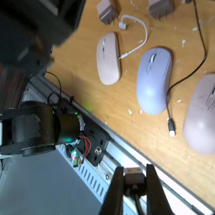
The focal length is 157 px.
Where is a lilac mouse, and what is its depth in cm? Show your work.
Location: (154, 81)
Edge pixels: (136, 78), (169, 83)
Apparent size = sqrt((169 - 136)**2 + (83 - 78)**2) = 33 px
True size ~ 5.5 cm
Depth = focal length * true size / apparent size = 157 * 5.5 / 33 = 26.2 cm
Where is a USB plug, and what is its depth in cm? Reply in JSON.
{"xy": [133, 180], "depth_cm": 8.5}
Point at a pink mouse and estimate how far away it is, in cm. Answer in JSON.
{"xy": [213, 113], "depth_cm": 20.2}
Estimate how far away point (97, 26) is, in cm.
39.9
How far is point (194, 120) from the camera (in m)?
0.214
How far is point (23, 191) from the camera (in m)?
0.473
